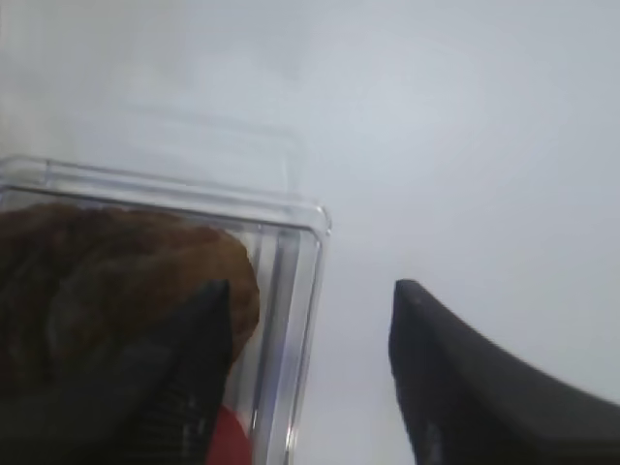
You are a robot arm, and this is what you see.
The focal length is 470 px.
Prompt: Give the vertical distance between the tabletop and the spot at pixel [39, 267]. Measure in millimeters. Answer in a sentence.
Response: The spot at pixel [39, 267] is 61 mm above the tabletop.

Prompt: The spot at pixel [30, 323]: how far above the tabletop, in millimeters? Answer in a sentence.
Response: Relative to the tabletop, the height of the spot at pixel [30, 323] is 63 mm.

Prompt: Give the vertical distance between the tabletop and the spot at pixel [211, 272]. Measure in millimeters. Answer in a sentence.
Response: Relative to the tabletop, the height of the spot at pixel [211, 272] is 34 mm.

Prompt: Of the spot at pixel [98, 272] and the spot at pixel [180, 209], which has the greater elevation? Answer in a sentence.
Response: Of the spot at pixel [98, 272] and the spot at pixel [180, 209], the spot at pixel [98, 272] is higher.

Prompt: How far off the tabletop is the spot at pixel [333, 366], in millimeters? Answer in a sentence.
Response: Measured up from the tabletop, the spot at pixel [333, 366] is at 0 mm.

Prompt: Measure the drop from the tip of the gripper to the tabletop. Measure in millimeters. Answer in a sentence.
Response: The fingertips are 117 mm off the tabletop.

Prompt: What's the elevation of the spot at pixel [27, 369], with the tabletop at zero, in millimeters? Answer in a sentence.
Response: The spot at pixel [27, 369] is 62 mm above the tabletop.

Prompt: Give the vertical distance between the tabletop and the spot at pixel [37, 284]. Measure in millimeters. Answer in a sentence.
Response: The spot at pixel [37, 284] is 62 mm above the tabletop.

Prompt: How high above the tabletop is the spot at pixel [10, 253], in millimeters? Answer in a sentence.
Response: Measured up from the tabletop, the spot at pixel [10, 253] is at 59 mm.

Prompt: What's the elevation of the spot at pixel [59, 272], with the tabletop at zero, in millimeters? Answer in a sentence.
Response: Measured up from the tabletop, the spot at pixel [59, 272] is at 62 mm.

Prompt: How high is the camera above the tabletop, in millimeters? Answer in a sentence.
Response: The lens's height over the tabletop is 236 mm.

